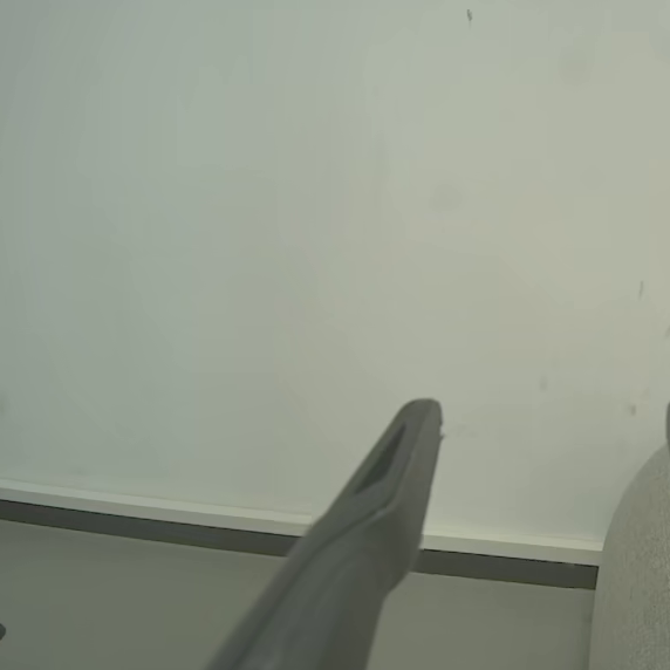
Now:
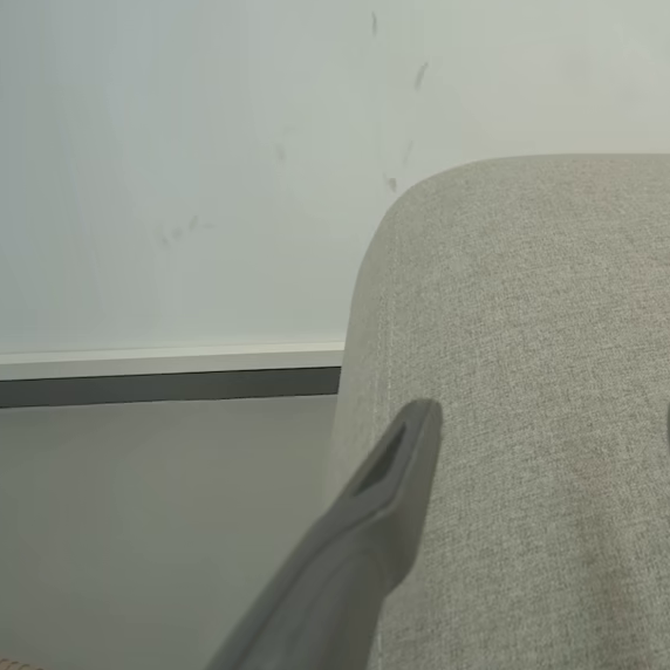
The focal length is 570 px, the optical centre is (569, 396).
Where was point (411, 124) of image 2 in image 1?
[664, 371]
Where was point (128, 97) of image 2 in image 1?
[443, 344]
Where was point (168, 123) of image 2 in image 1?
[468, 363]
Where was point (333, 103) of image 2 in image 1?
[600, 353]
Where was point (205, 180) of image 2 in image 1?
[486, 406]
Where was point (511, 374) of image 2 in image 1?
out of view
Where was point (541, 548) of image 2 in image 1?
out of view
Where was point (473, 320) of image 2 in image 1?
out of view
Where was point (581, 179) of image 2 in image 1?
out of view
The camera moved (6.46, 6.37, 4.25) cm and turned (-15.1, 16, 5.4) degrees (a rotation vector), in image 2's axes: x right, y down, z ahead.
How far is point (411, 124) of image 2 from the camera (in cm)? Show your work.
In image 1: (664, 371)
Lens distortion: small
Without the rotation = (664, 371) rotated by (15.1, -16, -5.4) degrees = (493, 213)
Shift in y = 213 - 124 = 89 px
Pixels from centre = 213 - 396 = -183 px
Depth = (focal length · move down - pixels from centre · move ahead) / shift = (570 · 6.37 - (-183) · 4.25) / 89 = (3630.9 - (-777.75)) / 89 = 4408.65 / 89 = 49.5 cm
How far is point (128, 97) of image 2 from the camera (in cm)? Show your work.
In image 1: (443, 344)
Lens distortion: too large to triangulate
Depth ≈ 44.3 cm
